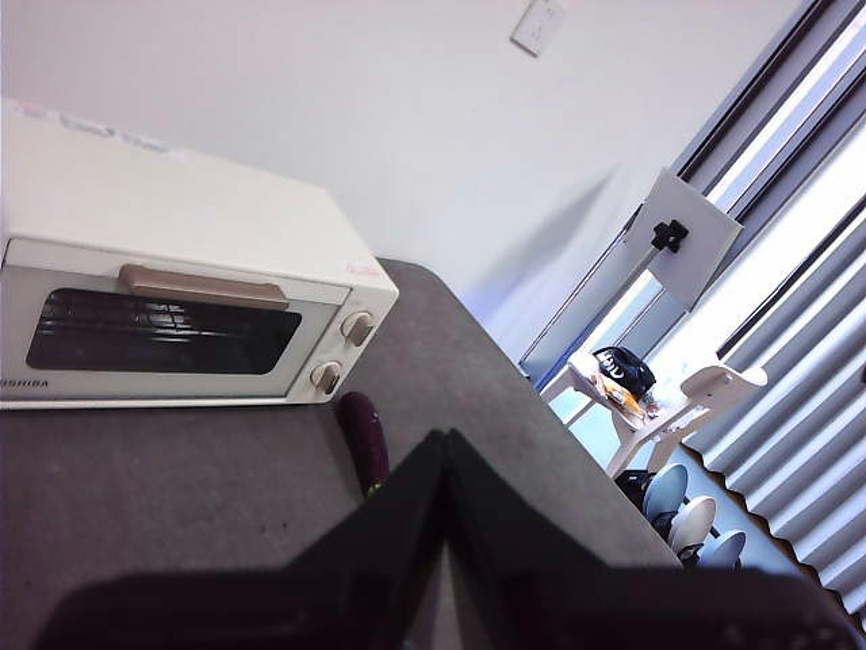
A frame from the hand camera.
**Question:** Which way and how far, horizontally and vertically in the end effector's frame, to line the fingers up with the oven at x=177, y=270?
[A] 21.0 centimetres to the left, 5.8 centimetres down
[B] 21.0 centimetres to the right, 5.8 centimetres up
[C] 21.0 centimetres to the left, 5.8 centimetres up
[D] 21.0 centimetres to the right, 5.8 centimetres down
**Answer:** A

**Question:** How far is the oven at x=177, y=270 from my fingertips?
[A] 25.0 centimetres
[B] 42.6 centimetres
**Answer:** B

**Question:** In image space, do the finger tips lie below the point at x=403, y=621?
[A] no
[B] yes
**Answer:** A

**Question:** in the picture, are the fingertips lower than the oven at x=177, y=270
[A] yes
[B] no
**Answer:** A

